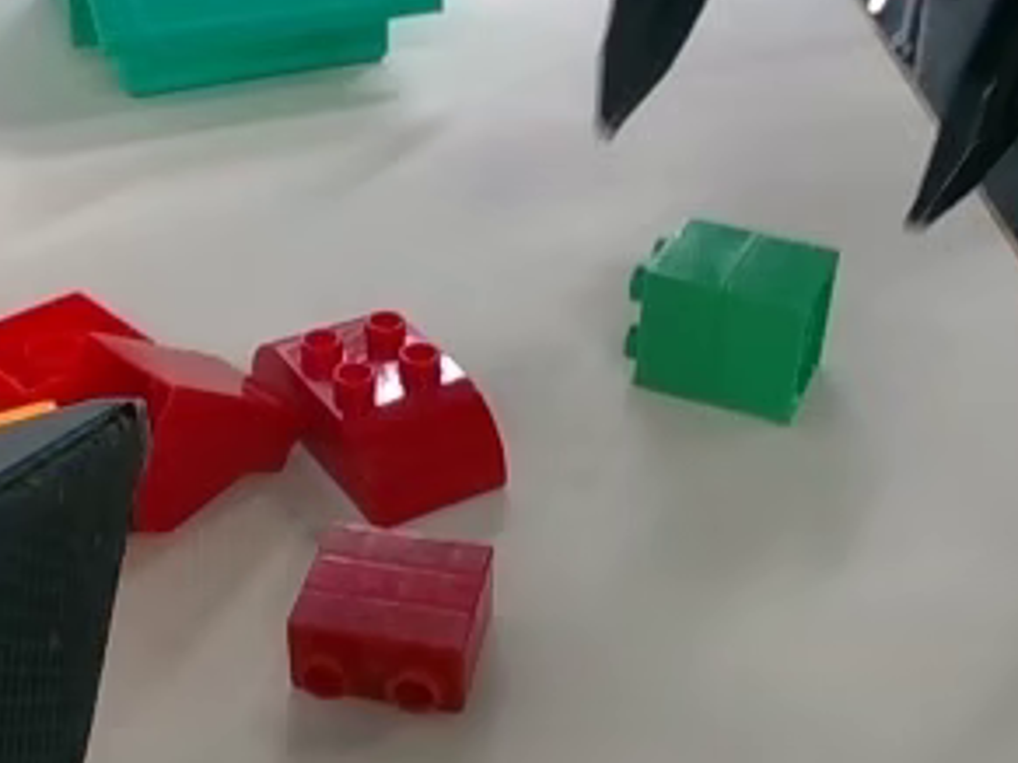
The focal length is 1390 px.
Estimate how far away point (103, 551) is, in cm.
9.3
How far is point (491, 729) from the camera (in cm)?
24.1
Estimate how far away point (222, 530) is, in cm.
28.5
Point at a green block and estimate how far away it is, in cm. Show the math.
Pixel: (732, 302)
Endpoints: (633, 297), (824, 339)
Span in pixels = √((824 − 633)² + (339 − 297)²) = 196 px
Physical span ≈ 4.4 cm
Depth = focal length × physical span ÷ span in pixels = 1390 × 4.4 ÷ 196 = 31.2 cm
